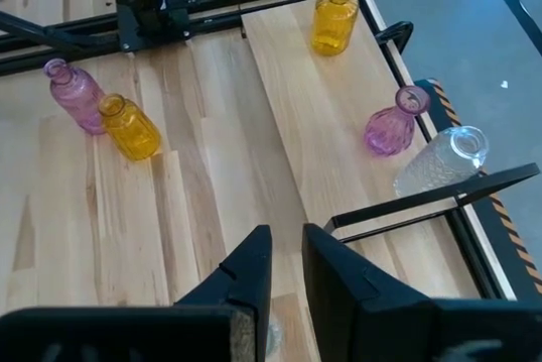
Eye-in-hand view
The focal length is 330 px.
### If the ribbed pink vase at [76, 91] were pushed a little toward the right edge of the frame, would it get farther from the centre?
no

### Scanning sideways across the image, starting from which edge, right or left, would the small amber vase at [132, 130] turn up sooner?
left

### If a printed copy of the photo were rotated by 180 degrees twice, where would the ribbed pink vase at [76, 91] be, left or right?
left

